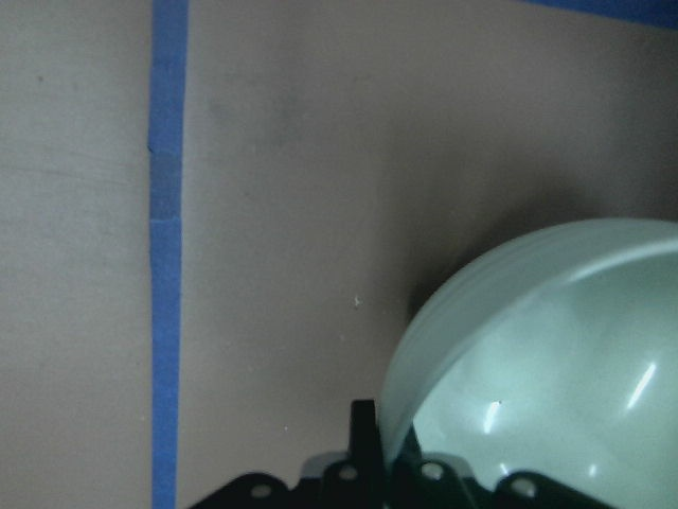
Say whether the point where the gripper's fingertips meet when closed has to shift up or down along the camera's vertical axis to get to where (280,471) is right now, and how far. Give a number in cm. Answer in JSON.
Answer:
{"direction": "down", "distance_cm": 3.5}

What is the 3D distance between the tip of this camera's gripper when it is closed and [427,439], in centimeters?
2.5

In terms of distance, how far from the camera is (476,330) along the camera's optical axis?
0.376ft

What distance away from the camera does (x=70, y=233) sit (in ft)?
0.542

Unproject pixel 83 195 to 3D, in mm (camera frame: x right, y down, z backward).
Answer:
(-84, -19, -160)

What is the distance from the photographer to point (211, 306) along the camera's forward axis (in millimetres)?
179

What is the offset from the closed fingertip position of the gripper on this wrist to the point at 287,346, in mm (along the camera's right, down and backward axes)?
(-32, -23, -27)

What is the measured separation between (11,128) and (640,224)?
18.5 cm

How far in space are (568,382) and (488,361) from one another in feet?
0.103

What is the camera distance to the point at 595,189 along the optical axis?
169mm

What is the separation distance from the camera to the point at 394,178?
0.163 meters

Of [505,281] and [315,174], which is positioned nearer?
[505,281]

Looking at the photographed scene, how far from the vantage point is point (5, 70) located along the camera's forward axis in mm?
144

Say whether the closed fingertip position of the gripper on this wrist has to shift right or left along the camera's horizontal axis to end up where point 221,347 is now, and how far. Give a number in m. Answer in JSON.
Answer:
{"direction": "left", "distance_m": 0.057}

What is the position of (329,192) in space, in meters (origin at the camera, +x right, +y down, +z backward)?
(-0.004, -0.021, -0.164)

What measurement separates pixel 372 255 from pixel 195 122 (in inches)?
2.86

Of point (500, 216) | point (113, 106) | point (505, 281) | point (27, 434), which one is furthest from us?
point (27, 434)

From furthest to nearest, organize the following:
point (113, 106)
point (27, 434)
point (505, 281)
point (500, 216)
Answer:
point (27, 434) → point (500, 216) → point (113, 106) → point (505, 281)

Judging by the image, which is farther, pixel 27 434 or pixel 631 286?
pixel 27 434

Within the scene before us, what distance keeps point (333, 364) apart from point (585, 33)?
0.461ft

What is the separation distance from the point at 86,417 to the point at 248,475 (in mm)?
118

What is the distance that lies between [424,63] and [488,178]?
0.044 m

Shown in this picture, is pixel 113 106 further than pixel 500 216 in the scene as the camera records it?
No

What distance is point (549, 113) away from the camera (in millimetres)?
158

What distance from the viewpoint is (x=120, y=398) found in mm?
192

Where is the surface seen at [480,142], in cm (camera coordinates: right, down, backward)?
(4.5, -3.6, -16.0)

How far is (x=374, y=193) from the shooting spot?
0.165 meters
